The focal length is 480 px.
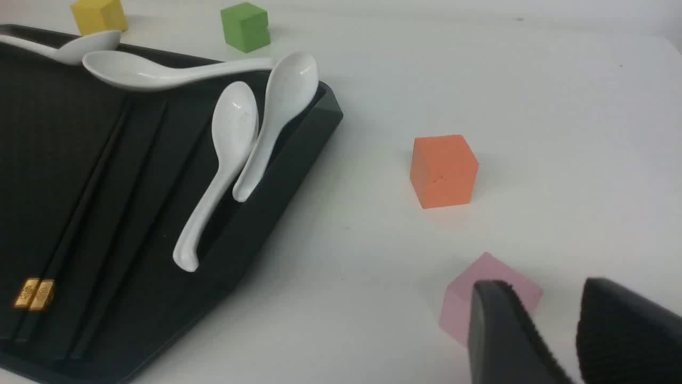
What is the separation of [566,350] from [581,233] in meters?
0.096

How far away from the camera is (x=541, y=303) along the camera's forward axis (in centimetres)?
28.8

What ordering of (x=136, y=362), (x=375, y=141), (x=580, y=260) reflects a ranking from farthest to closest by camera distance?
(x=375, y=141)
(x=580, y=260)
(x=136, y=362)

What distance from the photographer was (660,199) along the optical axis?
35.6 centimetres

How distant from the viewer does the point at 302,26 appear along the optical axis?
566 millimetres

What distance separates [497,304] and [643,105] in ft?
1.450

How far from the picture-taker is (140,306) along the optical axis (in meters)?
0.278

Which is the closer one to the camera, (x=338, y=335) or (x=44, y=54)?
(x=338, y=335)

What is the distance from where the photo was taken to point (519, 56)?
521mm

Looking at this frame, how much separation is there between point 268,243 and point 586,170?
0.253 metres

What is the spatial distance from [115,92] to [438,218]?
0.311m

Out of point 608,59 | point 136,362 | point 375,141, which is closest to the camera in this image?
point 136,362

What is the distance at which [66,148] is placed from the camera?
0.377 metres

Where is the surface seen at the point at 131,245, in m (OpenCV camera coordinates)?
(-0.140, 0.029, 0.310)

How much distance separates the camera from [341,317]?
279 millimetres

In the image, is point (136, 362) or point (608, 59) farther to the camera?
point (608, 59)

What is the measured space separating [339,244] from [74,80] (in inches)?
12.22

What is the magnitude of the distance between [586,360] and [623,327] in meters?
0.026

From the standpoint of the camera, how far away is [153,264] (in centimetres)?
30.1

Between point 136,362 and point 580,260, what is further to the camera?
point 580,260

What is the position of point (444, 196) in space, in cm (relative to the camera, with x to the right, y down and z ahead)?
(6.5, -0.3, 34.0)

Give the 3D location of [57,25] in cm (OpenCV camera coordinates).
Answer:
(-33.4, -19.9, 55.1)

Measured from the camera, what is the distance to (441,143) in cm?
33.8
